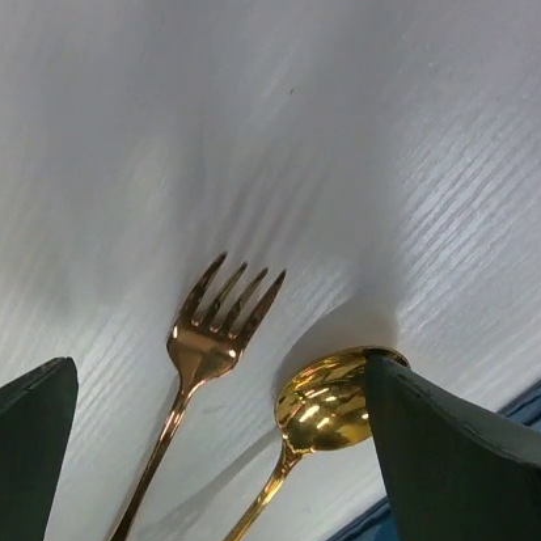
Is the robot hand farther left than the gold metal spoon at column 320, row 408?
Yep
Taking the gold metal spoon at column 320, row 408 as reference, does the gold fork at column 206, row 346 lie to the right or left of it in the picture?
Left
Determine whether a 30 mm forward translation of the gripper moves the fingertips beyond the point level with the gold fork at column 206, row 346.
Yep
